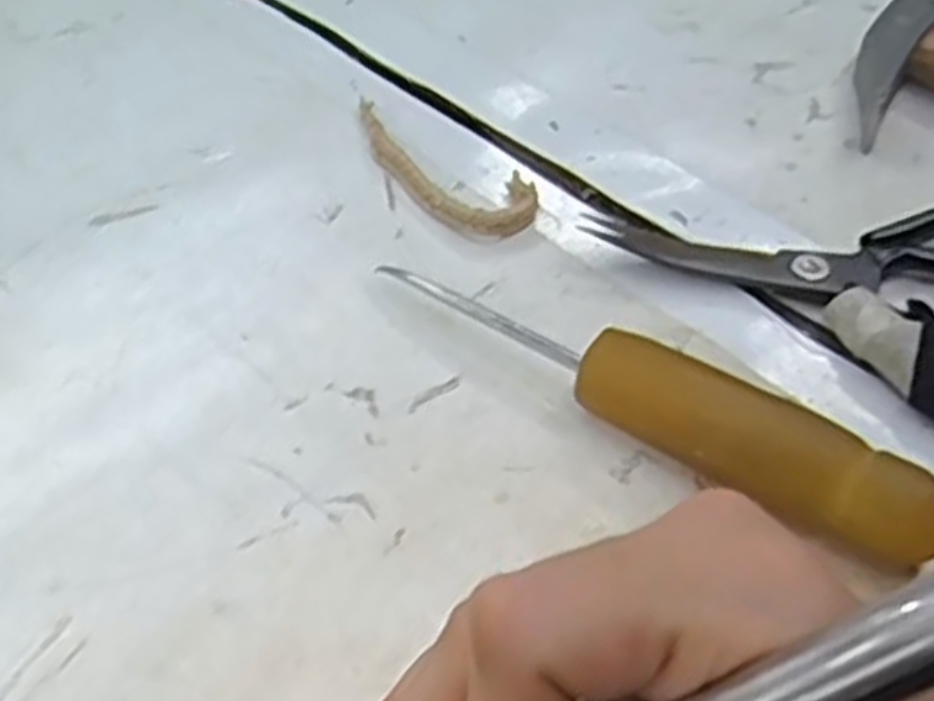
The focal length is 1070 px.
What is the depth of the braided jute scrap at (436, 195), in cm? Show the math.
Edge pixels: (360, 123), (539, 208)
Physical span ≈ 7.4 cm
Span in the image = √((539 - 360)² + (208 - 123)²) = 198 px
Distance from the camera = focal length · physical span / span in the image = 1070 · 7.4 / 198 = 40.0 cm
